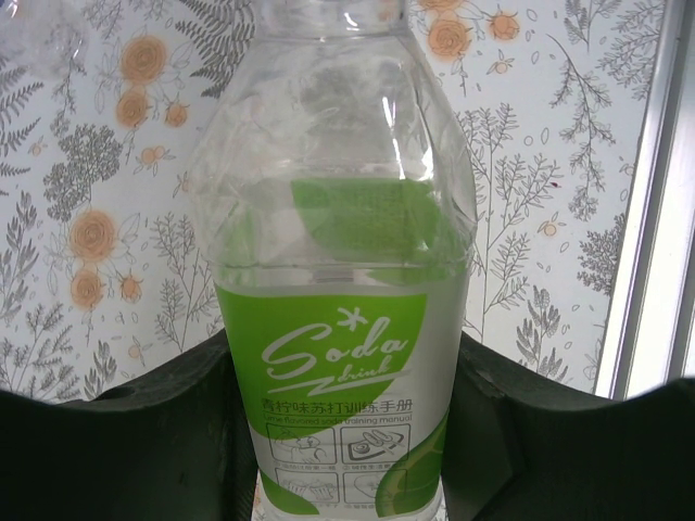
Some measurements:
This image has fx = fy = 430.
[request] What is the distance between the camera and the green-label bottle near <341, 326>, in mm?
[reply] The camera is 79 millimeters from the green-label bottle near <341, 326>.
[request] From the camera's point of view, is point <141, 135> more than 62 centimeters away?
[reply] no
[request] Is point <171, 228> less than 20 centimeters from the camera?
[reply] no
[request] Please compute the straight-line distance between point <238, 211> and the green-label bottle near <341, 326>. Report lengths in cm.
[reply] Estimated: 2.9 centimeters.
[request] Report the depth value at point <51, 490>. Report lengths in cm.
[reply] Point <51, 490> sits about 4.7 centimeters away.
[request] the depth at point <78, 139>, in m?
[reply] Roughly 0.343 meters.
